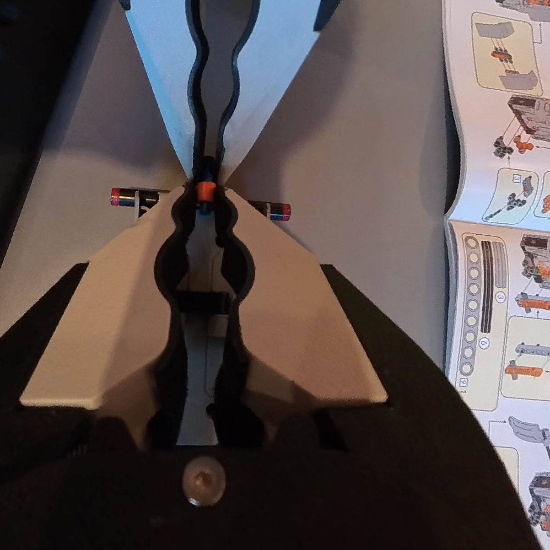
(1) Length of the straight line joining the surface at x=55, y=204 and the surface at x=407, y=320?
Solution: 19.1cm
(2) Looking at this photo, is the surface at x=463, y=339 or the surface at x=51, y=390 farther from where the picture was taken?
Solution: the surface at x=463, y=339
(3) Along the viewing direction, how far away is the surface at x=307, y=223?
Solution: 19.9cm
